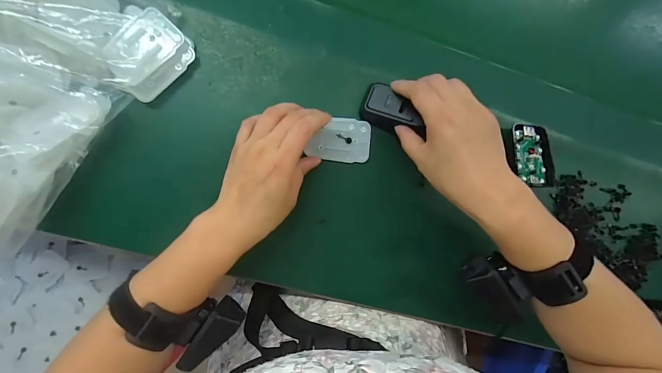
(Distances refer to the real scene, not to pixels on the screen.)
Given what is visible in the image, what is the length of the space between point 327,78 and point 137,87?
18.2 centimetres

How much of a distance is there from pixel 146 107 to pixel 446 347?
40.6 cm

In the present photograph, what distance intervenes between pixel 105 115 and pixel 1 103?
0.072 meters

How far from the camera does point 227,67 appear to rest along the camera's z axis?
0.315 meters

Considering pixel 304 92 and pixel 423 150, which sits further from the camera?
pixel 304 92

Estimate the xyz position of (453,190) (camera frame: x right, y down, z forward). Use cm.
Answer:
(10.1, 0.3, 25.8)

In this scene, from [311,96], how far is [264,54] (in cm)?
6.3

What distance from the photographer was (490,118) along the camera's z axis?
0.857 feet

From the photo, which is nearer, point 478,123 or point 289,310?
point 478,123

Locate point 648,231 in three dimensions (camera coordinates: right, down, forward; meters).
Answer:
(0.386, 0.055, 0.381)

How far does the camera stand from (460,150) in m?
0.244

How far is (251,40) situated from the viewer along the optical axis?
316 mm

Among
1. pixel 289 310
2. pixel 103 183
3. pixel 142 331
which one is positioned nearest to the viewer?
pixel 142 331

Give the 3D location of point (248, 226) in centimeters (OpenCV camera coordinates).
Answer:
(-6.9, 3.3, 26.2)

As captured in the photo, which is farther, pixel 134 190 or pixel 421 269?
pixel 421 269

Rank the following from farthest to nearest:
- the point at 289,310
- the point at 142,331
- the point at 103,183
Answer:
the point at 289,310
the point at 103,183
the point at 142,331

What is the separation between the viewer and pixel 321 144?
32.7 centimetres

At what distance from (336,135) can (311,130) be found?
63 mm

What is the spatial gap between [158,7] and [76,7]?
0.063 m

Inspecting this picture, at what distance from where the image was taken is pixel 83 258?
50.1cm

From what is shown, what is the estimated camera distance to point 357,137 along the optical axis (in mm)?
332

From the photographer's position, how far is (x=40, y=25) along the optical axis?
252 mm

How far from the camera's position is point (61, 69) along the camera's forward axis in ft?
0.881
